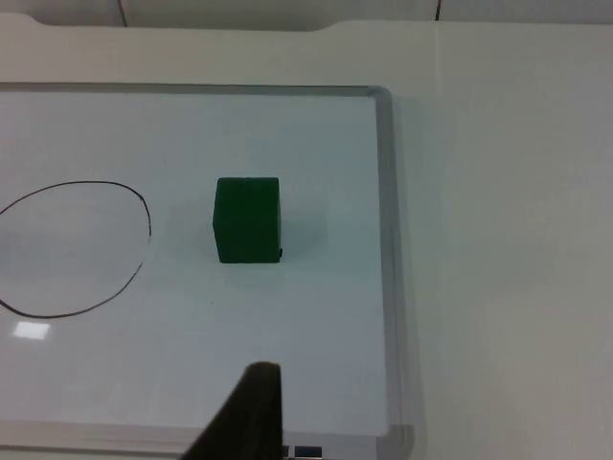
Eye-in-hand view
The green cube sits 43.1cm from the camera.
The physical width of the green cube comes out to 4.9cm.
